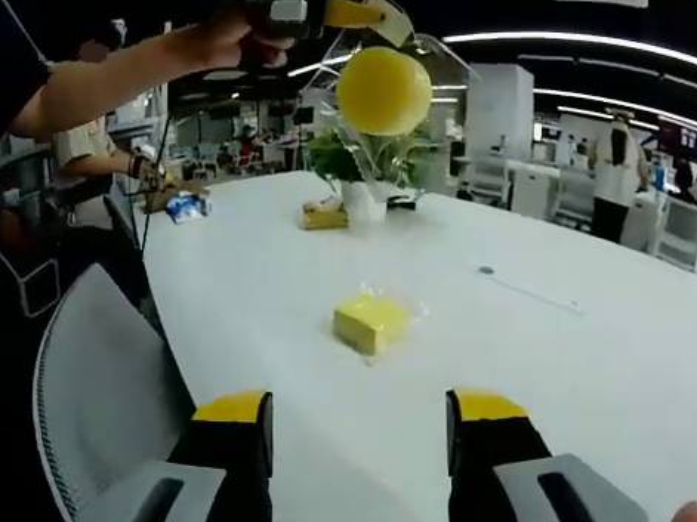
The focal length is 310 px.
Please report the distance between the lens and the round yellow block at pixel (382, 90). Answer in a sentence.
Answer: I'd estimate 21.5 centimeters.
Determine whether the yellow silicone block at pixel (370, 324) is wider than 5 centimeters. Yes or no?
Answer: yes
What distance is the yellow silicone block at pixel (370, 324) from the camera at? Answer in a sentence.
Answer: The depth is 41.0 centimeters.
